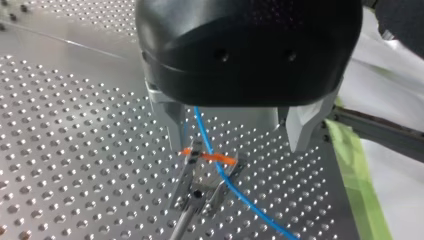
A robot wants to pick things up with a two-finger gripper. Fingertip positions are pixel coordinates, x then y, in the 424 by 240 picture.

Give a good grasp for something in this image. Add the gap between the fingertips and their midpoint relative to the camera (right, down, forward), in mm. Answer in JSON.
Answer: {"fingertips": [[190, 108], [214, 152]], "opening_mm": 78, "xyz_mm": [-18, 0, 400]}

